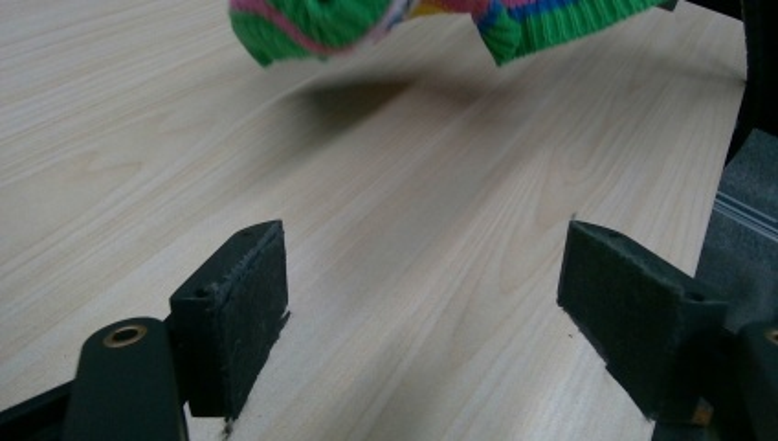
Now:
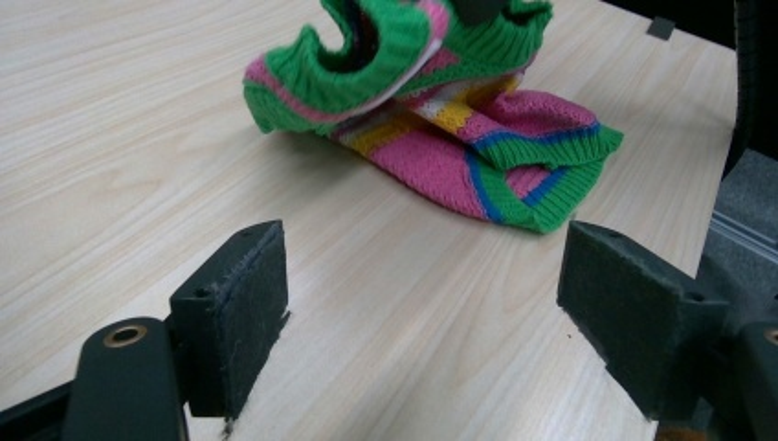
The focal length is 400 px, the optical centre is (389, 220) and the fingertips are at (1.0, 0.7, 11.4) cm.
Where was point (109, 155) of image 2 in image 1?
[85, 136]
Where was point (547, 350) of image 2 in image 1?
[545, 331]
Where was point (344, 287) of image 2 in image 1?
[333, 270]
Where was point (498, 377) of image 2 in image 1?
[494, 360]
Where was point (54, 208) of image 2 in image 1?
[27, 192]
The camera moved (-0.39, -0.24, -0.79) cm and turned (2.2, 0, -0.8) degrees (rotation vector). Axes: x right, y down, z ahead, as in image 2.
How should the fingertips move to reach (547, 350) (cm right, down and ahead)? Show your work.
In image 1: (545, 331)
Lens distortion: small
Without the rotation = (545, 331) rotated by (-2.2, 0, 0.8) degrees = (545, 350)
Disparity in x = 545 - 547 = -2 px, too small to triangulate
Depth ~ 16.7 cm
Right of the camera = (x - centre x) * depth / focal length = (547 - 389) * 16.7 / 400 = 6.6 cm
Down from the camera = (y - centre y) * depth / focal length = (350 - 220) * 16.7 / 400 = 5.4 cm
Offset = (right, down, depth) - fingertips = (6.6, 5.4, 16.7) - (1.0, 0.7, 11.4) = (5.6, 4.7, 5.3) cm
If I closed now, would that point be between the fingertips? no
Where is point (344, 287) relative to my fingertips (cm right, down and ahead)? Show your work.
In image 1: (333, 270)
Lens distortion: small
Without the rotation = (333, 270) rotated by (-2.2, 0, 0.8) degrees = (332, 285)
Disparity in x = 332 - 344 = -12 px
Pixels from centre = 332 - 389 = -57 px
Depth = (focal length * move right - pixels from centre * move ahead) / disparity = (400 * (-0.39) - (-57) * (-0.79)) / (-12) = (-156 - 45.03) / (-12) = -201.03 / (-12) = 16.8 cm
Right of the camera = (x - centre x) * depth / focal length = (344 - 389) * 16.8 / 400 = -1.9 cm
Down from the camera = (y - centre y) * depth / focal length = (287 - 220) * 16.8 / 400 = 2.8 cm
Offset = (right, down, depth) - fingertips = (-1.9, 2.8, 16.8) - (1.0, 0.7, 11.4) = (-2.9, 2.1, 5.4) cm
If I closed now, would that point be between the fingertips? no
